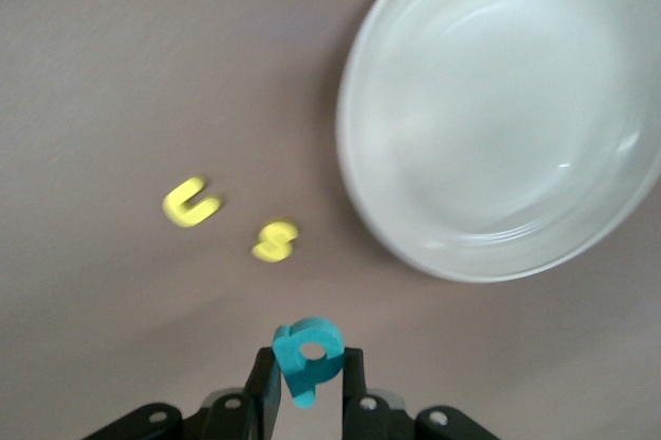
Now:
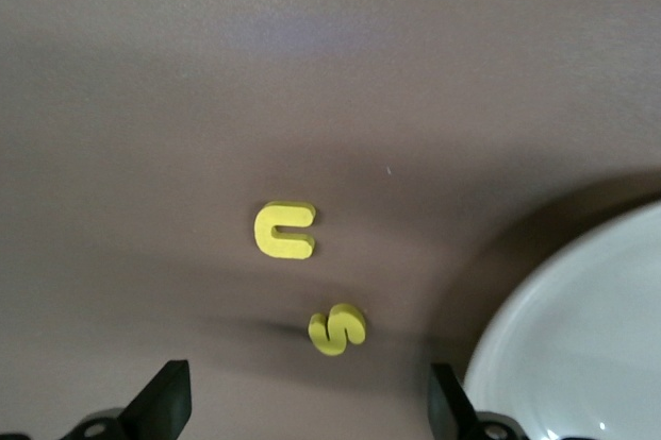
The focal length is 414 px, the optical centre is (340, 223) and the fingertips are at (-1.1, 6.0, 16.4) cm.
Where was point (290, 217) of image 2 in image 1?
[185, 192]
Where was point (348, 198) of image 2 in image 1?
[213, 154]
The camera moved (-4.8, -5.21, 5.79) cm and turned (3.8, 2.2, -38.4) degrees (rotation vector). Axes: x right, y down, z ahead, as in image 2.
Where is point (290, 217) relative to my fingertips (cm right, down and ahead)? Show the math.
Match in image 1: (185, 192)
Lens distortion: small
With the camera's turn undone = (185, 192) rotated by (-3.8, -2.2, 38.4) degrees = (214, 122)
Shift in y = 122 - 217 = -95 px
Pixels from centre = 122 - 223 = -101 px
Depth = (focal length * move down - pixels from centre * move ahead) / shift = (414 * (-5.21) - (-101) * 5.79) / (-95) = (-2156.94 - (-584.79)) / (-95) = -1572.15 / (-95) = 16.5 cm
Right of the camera = (x - centre x) * depth / focal length = (290 - 340) * 16.5 / 414 = -2.0 cm
Down from the camera = (y - centre y) * depth / focal length = (217 - 223) * 16.5 / 414 = -0.2 cm
From the fingertips = (right, down, depth) - fingertips = (-2.0, -0.2, 16.5) - (-1.1, 6.0, 16.4) = (-0.9, -6.2, 0.1) cm
Between the fingers? no
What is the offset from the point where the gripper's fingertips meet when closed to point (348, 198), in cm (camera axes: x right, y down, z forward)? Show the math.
Match in image 1: (213, 154)
Lens distortion: small
With the camera's turn undone = (213, 154) rotated by (-3.8, -2.2, 38.4) degrees = (260, 111)
Shift in x = 260 - 348 = -88 px
Pixels from centre = 260 - 340 = -80 px
Depth = (focal length * move right - pixels from centre * move ahead) / shift = (414 * (-4.8) - (-80) * 5.79) / (-88) = (-1987.2 - (-463.2)) / (-88) = -1524 / (-88) = 17.3 cm
Right of the camera = (x - centre x) * depth / focal length = (348 - 340) * 17.3 / 414 = 0.3 cm
Down from the camera = (y - centre y) * depth / focal length = (198 - 223) * 17.3 / 414 = -1.0 cm
From the fingertips = (right, down, depth) - fingertips = (0.3, -1.0, 17.3) - (-1.1, 6.0, 16.4) = (1.4, -7.0, 0.9) cm
Between the fingers? no
